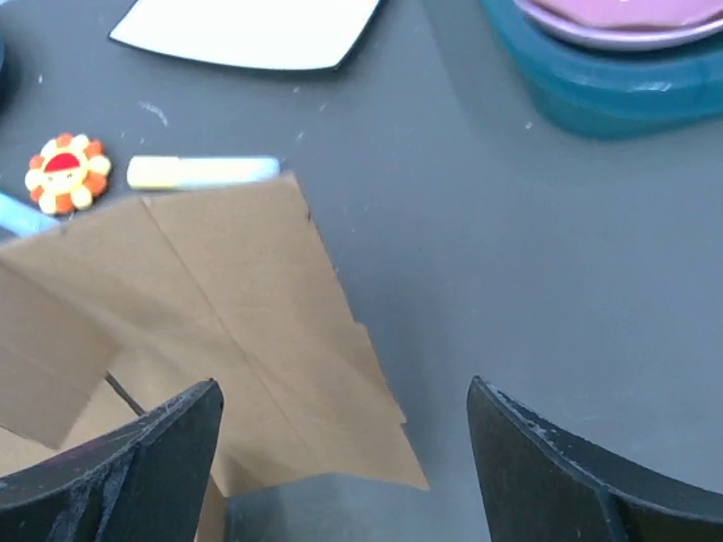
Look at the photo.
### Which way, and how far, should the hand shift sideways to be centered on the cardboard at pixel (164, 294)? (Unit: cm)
That's 6.9 centimetres to the left.

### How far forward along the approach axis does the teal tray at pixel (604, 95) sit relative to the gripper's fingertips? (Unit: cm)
16.6 centimetres forward.

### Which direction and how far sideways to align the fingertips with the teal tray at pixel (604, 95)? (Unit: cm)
Probably 12.6 centimetres to the right.

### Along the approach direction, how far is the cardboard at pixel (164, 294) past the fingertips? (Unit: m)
About 0.053 metres.

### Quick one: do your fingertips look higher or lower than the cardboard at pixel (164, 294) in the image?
The fingertips are lower in the image.

